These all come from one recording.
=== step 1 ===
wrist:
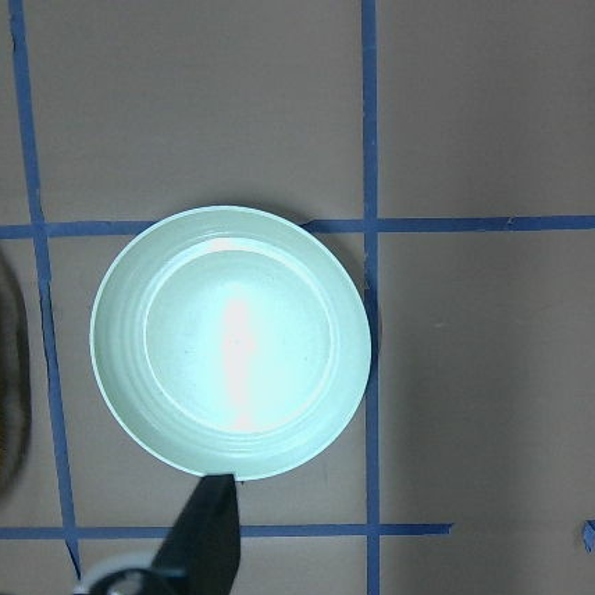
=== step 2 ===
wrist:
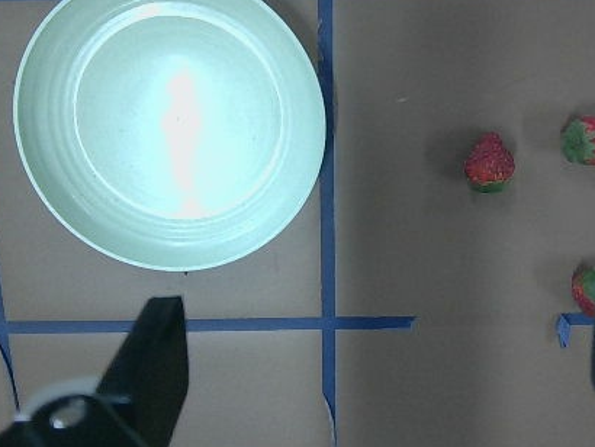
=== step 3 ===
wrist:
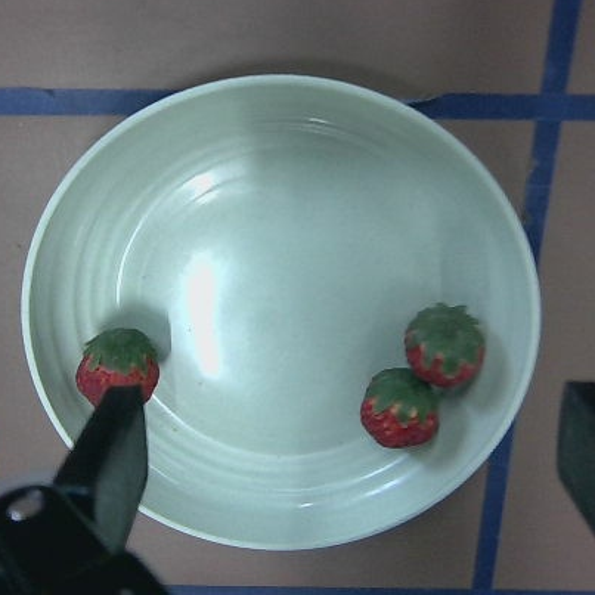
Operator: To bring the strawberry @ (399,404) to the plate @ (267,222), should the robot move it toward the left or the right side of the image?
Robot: left
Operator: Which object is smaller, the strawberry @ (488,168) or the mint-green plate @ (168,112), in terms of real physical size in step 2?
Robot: strawberry
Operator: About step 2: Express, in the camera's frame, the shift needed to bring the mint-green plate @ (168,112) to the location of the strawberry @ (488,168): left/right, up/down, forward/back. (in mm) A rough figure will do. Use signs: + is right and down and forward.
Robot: (208, 36, -12)
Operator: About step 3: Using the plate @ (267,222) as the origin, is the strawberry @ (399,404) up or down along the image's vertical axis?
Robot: down
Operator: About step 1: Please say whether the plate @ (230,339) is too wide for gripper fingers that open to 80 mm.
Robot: yes
